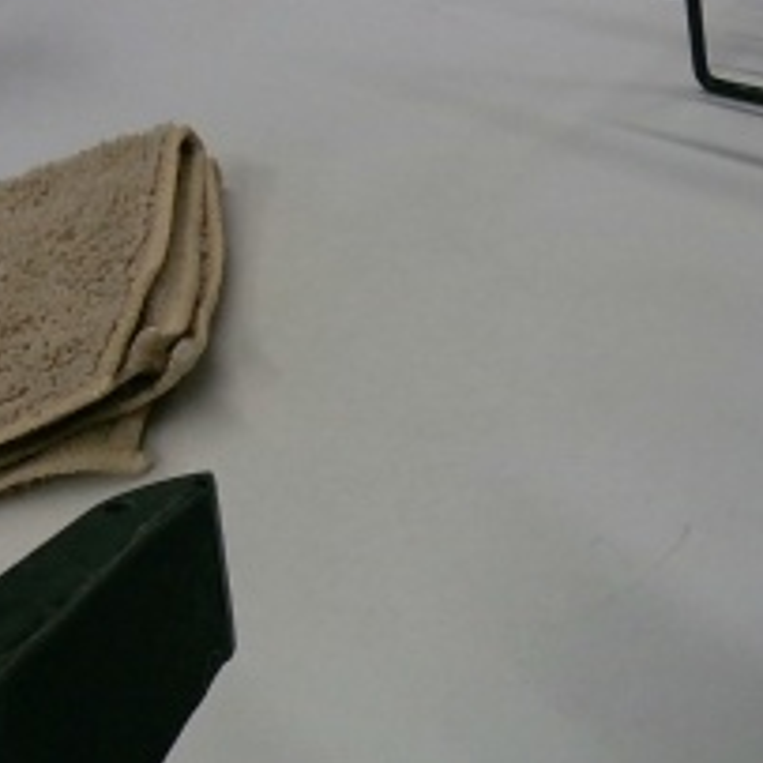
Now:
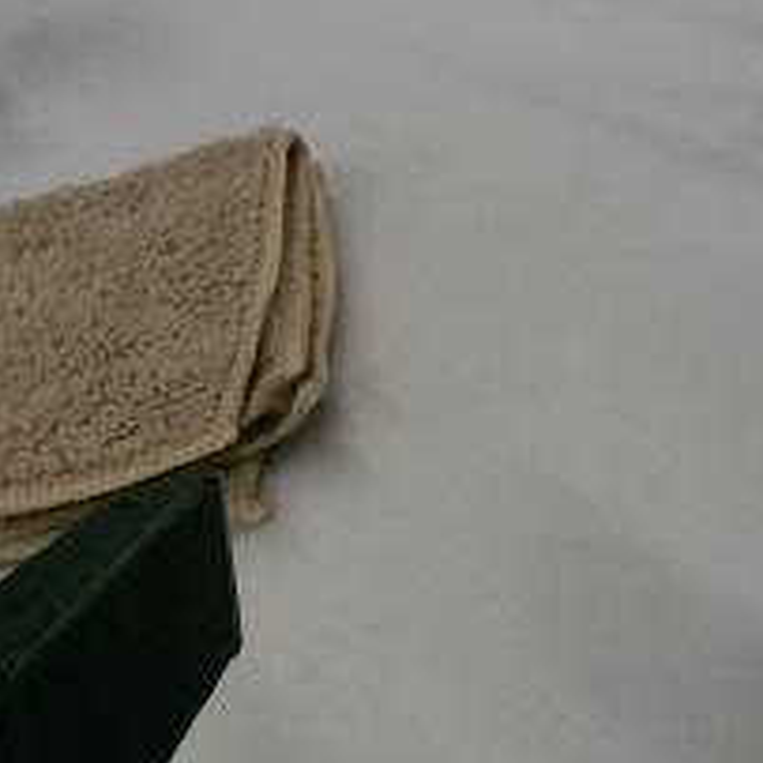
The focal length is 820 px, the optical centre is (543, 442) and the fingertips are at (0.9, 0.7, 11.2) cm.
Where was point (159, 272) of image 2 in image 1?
[58, 256]
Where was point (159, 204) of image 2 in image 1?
[61, 197]
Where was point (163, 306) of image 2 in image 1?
[59, 285]
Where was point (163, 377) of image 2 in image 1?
[53, 345]
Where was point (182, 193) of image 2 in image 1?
[82, 186]
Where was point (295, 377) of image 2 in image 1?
[172, 337]
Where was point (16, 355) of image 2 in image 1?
out of view
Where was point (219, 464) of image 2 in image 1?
[106, 419]
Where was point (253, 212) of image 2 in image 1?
[144, 198]
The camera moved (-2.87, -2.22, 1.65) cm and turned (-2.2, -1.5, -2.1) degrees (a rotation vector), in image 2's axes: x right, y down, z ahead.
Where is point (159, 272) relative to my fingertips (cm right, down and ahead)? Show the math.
In image 1: (58, 256)
Lens distortion: small
Corrected for the turn = (58, 256) rotated by (2.2, 1.5, 2.1) degrees = (90, 208)
Parallax in x = 90 − 159 = -69 px
Pixels from centre = 90 − 543 = -453 px
Depth = (focal length × move right − pixels from centre × move ahead) / parallax = (820 × (-2.87) − (-453) × 1.65) / (-69) = (-2353.4 − (-747.45)) / (-69) = -1605.95 / (-69) = 23.3 cm
Right of the camera = (x − centre x) × depth / focal length = (159 − 543) × 23.3 / 820 = -10.9 cm
Down from the camera = (y − centre y) × depth / focal length = (272 − 442) × 23.3 / 820 = -4.8 cm
From the fingertips = (right, down, depth) − fingertips = (-10.9, -4.8, 23.3) − (0.9, 0.7, 11.2) = (-11.8, -5.5, 12.1) cm
Would the fingertips close on that exact spot? no
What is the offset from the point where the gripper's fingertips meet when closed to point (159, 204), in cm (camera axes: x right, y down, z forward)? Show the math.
In image 1: (61, 197)
Lens distortion: small
Corrected for the turn = (61, 197) rotated by (2.2, 1.5, 2.1) degrees = (93, 149)
Parallax in x = 93 − 159 = -66 px
Pixels from centre = 93 − 543 = -450 px
Depth = (focal length × move right − pixels from centre × move ahead) / parallax = (820 × (-2.87) − (-450) × 1.65) / (-66) = (-2353.4 − (-742.5)) / (-66) = -1610.9 / (-66) = 24.4 cm
Right of the camera = (x − centre x) × depth / focal length = (159 − 543) × 24.4 / 820 = -11.4 cm
Down from the camera = (y − centre y) × depth / focal length = (204 − 442) × 24.4 / 820 = -7.1 cm
From the fingertips = (right, down, depth) − fingertips = (-11.4, -7.1, 24.4) − (0.9, 0.7, 11.2) = (-12.3, -7.8, 13.2) cm
Would the fingertips close on that exact spot? no
